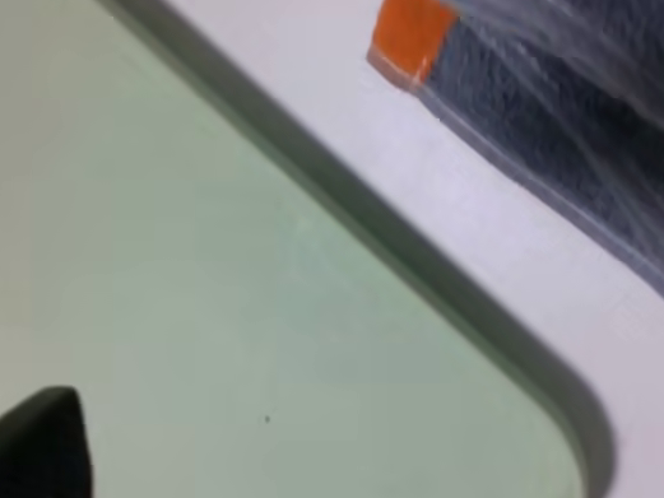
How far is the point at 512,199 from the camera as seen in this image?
0.682 feet

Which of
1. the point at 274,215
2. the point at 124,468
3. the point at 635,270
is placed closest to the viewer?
the point at 635,270

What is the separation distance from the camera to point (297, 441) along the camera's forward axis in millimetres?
270

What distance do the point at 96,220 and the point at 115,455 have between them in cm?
10.0

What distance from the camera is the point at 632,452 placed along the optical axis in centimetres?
21.4

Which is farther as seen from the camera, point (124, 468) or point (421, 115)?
point (124, 468)

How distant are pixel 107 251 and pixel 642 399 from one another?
0.187 m

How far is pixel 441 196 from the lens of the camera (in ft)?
0.714

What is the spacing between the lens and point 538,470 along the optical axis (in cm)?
22.7

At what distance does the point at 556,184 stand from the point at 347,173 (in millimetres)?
65

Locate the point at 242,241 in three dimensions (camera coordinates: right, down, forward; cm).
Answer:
(-2.9, -0.3, 25.5)

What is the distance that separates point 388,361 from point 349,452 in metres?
0.040

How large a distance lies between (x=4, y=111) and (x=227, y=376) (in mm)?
127

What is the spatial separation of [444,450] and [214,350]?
0.288 ft

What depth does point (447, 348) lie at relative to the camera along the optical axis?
23.0 centimetres

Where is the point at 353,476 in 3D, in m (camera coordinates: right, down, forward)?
(0.007, 0.077, 0.263)

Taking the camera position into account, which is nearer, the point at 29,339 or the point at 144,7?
the point at 144,7

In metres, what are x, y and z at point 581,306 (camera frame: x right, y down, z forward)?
(0.067, 0.015, 0.208)

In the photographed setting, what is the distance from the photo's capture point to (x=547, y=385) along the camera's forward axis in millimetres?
220

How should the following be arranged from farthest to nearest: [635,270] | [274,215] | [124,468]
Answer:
[124,468], [274,215], [635,270]

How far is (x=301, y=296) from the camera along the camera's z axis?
0.250m

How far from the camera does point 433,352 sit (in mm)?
233

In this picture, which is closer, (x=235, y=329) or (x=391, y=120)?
(x=391, y=120)
